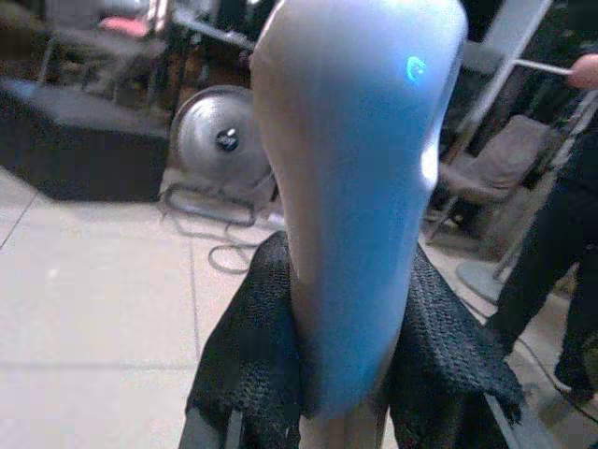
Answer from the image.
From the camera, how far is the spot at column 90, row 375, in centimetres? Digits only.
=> 79.6
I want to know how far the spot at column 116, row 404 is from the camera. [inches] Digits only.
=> 30.2
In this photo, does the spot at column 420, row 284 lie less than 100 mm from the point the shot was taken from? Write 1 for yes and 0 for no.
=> 1
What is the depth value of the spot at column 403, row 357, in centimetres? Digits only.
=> 6.6
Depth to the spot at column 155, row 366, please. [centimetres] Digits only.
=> 86.2
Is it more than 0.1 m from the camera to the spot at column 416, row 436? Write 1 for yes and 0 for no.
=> 0
